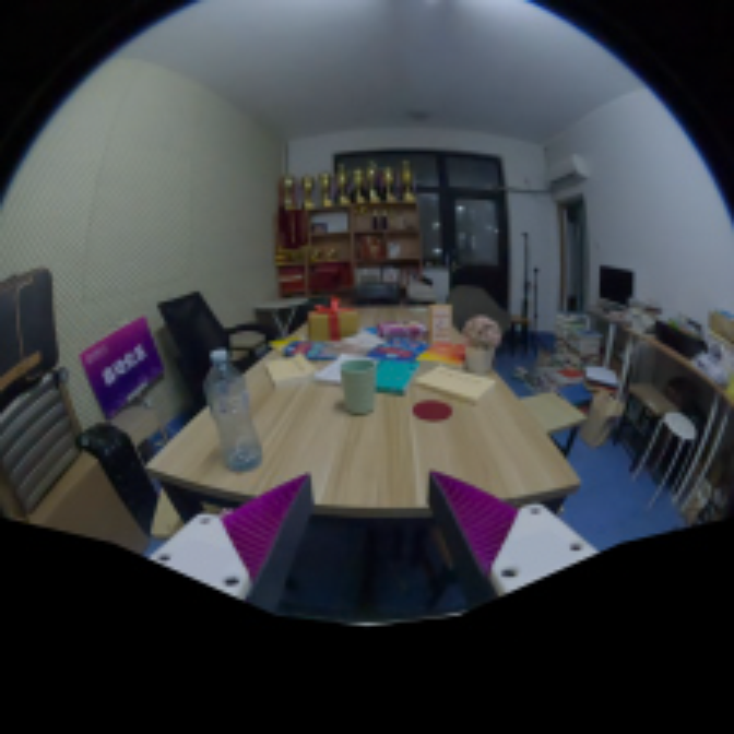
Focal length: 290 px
(1) Depth estimate for the purple sign located at <126, 368>, please. Answer in a sentence.
Solution: The depth at the purple sign located at <126, 368> is 122 cm.
(2) How far does the wooden table located at <345, 457> lie from the point of view of this shot? Answer in a sentence.
Solution: The depth of the wooden table located at <345, 457> is 50 cm.
(3) Q: distance between the white cup located at <358, 385> and the spot at <414, 244>? Answer in a sentence.
Solution: The distance from the white cup located at <358, 385> to the spot at <414, 244> is 325 cm.
(4) Check whether the distance from the camera to the white cup located at <358, 385> exceeds 44 cm. (Y/N)
Solution: Y
(5) Find the real distance, not the image one, between the purple sign located at <126, 368> and the spot at <185, 227>. Answer in a sentence.
Solution: Taking depth into account, the purple sign located at <126, 368> and the spot at <185, 227> are 118 cm apart.
(6) Need depth of the spot at <453, 152> from the camera. Answer in a sentence.
Solution: In camera coordinates, the spot at <453, 152> has a depth of 298 cm.
